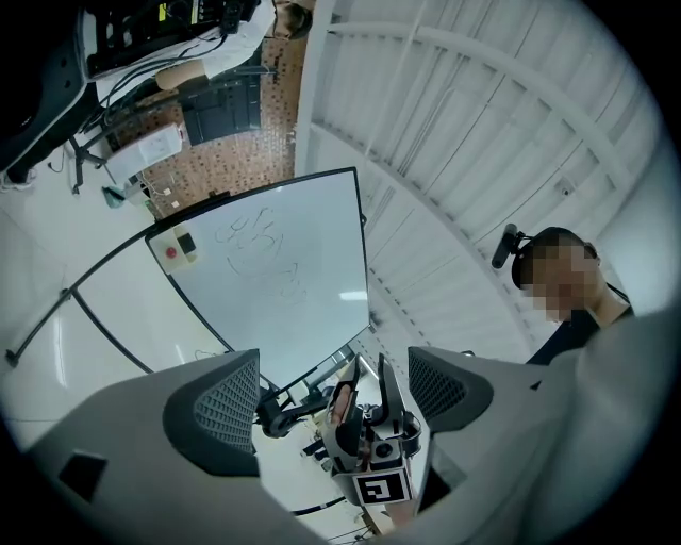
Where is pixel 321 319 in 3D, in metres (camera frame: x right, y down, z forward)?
(-0.105, 0.309, 0.940)

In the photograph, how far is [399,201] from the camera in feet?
6.156

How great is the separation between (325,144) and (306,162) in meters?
0.571

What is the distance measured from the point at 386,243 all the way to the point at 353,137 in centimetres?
161.8

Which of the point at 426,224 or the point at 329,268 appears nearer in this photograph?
the point at 329,268

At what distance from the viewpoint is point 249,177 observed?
87.70 inches

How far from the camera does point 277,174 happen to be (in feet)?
8.267

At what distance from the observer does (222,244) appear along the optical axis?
19.19 inches

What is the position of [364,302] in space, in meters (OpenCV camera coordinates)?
(0.185, 0.251, 1.158)

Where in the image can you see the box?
(176, 247)

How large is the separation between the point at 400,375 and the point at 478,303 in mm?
3445

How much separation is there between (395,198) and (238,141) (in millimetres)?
2292

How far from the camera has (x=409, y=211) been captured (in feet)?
6.031

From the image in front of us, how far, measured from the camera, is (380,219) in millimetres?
2297

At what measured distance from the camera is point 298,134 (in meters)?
2.090

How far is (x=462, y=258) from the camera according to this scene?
1.398 m

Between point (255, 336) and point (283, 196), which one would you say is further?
point (255, 336)

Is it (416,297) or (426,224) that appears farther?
(416,297)
